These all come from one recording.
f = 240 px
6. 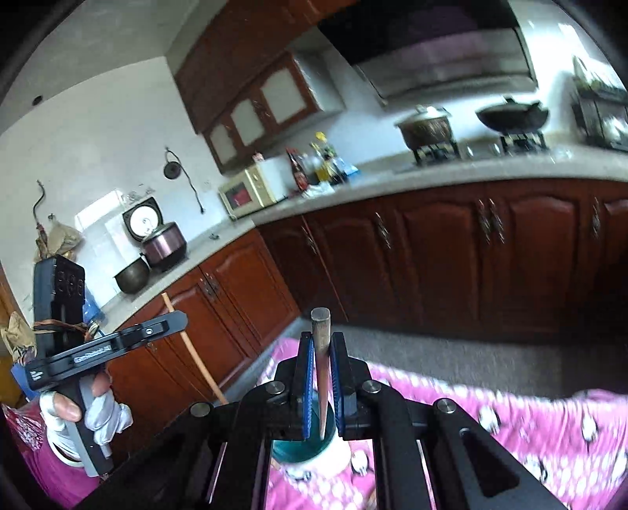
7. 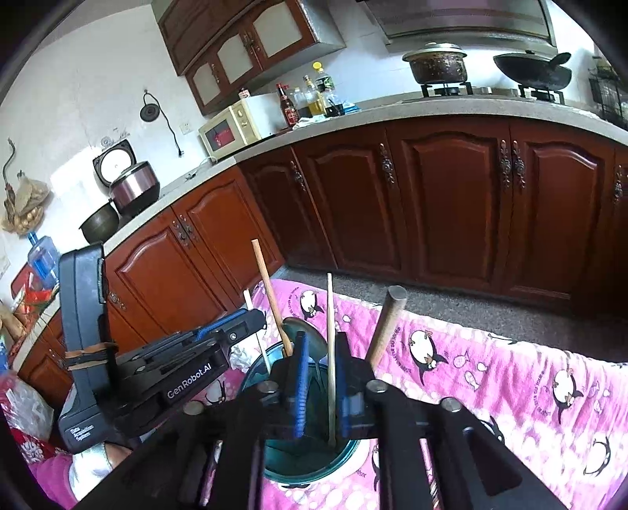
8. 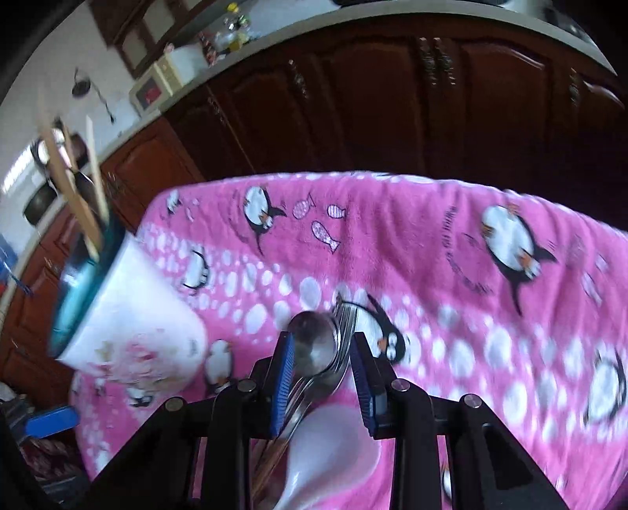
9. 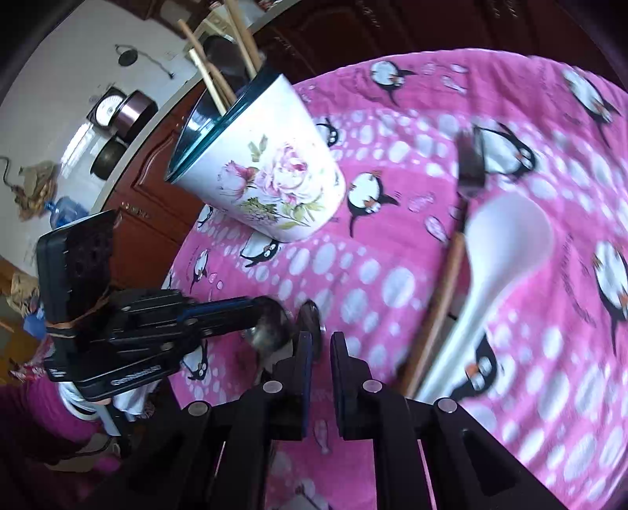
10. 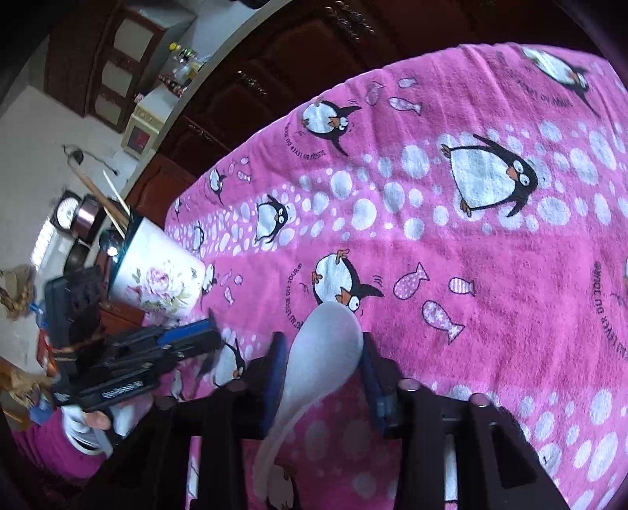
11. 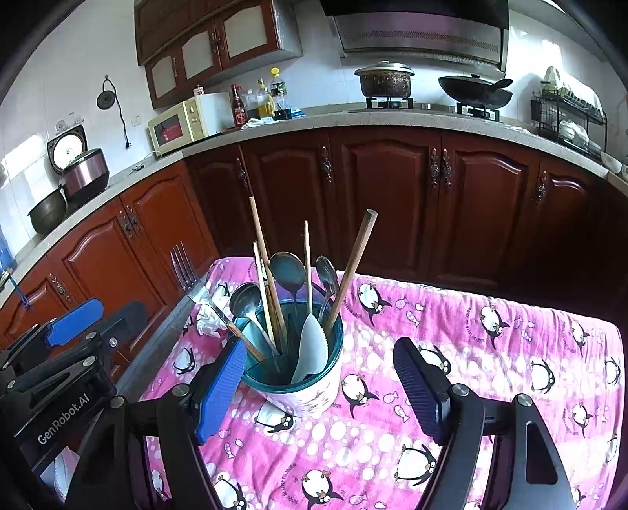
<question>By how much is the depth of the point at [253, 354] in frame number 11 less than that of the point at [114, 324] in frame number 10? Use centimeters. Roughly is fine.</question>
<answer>63</answer>
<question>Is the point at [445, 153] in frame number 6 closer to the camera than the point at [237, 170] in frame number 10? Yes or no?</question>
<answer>No.</answer>
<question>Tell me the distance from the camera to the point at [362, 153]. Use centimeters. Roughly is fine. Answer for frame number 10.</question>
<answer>16</answer>
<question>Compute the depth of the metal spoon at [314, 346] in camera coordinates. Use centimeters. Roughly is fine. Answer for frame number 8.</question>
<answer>14</answer>
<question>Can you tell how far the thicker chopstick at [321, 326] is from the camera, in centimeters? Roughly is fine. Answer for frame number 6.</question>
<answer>11</answer>
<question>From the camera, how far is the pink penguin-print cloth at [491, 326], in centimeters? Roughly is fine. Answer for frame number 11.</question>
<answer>28</answer>
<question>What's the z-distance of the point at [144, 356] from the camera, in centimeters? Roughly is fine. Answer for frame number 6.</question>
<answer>92</answer>
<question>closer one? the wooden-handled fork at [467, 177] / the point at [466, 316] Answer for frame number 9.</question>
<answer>point at [466, 316]</answer>
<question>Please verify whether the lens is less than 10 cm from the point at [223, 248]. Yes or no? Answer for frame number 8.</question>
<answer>No.</answer>
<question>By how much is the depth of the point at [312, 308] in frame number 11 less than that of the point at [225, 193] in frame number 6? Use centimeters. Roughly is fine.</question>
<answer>138</answer>
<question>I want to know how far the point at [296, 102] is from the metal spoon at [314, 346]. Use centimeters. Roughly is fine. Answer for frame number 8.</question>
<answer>81</answer>
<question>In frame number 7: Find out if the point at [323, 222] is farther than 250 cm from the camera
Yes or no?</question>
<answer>No.</answer>
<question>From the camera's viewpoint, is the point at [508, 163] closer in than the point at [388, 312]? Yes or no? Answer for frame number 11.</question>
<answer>No.</answer>
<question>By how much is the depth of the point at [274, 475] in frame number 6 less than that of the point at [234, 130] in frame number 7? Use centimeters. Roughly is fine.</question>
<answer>84</answer>
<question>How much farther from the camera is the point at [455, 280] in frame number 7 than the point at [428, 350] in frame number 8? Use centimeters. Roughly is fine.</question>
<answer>76</answer>
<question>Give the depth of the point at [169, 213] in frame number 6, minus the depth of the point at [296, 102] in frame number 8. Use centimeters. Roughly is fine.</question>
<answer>81</answer>
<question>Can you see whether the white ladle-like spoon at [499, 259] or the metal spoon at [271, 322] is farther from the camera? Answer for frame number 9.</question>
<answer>metal spoon</answer>
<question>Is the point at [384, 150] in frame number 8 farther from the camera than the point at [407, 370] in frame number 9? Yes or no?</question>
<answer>Yes.</answer>
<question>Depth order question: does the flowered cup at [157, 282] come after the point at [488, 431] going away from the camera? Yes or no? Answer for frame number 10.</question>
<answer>Yes.</answer>
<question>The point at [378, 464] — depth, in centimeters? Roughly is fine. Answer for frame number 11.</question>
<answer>21</answer>
